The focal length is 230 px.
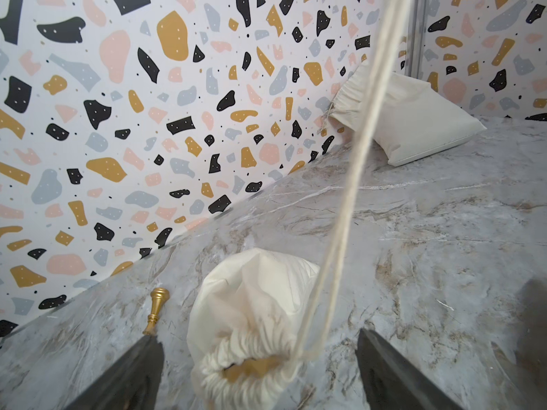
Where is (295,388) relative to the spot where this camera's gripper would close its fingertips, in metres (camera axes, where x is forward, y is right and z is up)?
(0.152, 0.029, -0.133)

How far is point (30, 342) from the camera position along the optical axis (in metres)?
0.366

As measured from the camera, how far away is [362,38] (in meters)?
0.603

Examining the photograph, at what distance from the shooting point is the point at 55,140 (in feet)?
1.155

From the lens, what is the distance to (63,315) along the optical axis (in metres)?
0.398

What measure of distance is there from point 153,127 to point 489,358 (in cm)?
55.3

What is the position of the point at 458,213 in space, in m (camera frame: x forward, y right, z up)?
(0.383, 0.291, -0.013)

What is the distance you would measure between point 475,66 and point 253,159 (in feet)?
1.963

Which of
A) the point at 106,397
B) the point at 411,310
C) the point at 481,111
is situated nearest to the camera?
the point at 106,397

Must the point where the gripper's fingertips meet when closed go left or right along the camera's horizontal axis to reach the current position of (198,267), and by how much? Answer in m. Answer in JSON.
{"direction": "left", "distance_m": 0.136}

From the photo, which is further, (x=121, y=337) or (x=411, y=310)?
(x=121, y=337)

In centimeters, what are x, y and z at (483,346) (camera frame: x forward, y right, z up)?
(24.4, 21.5, -13.6)

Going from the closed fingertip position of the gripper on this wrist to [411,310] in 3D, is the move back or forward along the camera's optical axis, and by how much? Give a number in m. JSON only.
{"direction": "forward", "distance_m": 0.191}

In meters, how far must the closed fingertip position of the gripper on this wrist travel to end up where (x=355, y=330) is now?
0.230

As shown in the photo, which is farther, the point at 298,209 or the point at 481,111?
the point at 481,111

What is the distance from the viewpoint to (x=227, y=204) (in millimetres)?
565

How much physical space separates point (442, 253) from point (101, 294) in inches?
22.97

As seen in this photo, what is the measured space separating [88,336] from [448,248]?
0.566 meters

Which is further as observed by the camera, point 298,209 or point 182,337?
point 298,209

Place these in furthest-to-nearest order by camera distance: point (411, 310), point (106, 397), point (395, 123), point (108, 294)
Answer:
point (395, 123) > point (108, 294) > point (411, 310) > point (106, 397)

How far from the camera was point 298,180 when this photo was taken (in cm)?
56.3

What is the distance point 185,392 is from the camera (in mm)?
261

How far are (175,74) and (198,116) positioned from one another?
0.077 m

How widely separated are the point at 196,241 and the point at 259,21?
1.412ft

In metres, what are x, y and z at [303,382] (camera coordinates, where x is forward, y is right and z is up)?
(0.247, 0.032, -0.182)

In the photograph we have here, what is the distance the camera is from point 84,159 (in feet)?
1.247

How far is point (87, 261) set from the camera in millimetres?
435
